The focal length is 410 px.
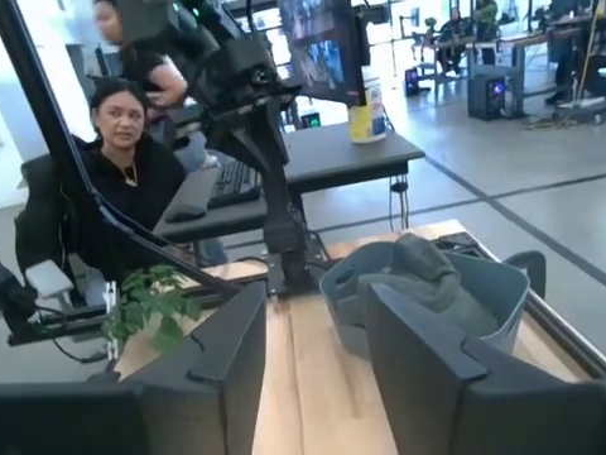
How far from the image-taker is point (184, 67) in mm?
453

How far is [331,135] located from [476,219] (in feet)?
5.70

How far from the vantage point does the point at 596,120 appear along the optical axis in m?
4.11

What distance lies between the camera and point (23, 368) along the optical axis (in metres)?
2.03

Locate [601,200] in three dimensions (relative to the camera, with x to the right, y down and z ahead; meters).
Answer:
(1.903, -0.173, 2.696)

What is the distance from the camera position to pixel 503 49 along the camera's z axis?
4.80 metres

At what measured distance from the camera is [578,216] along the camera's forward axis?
2.57 meters

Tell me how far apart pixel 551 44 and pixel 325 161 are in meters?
4.56

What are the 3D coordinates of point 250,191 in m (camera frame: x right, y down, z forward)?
(-0.157, -0.106, 1.207)

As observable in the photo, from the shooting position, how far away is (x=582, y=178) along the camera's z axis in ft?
9.90

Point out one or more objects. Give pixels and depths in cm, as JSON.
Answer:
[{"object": "person", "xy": [120, 139], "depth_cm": 136.8}]

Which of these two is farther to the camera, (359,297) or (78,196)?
(78,196)

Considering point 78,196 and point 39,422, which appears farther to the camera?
point 78,196

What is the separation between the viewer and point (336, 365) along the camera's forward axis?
25.49 inches

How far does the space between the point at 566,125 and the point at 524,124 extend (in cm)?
40.2

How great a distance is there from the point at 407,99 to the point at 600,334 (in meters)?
4.38

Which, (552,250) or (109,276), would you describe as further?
(552,250)

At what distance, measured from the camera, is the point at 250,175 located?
1.32 metres
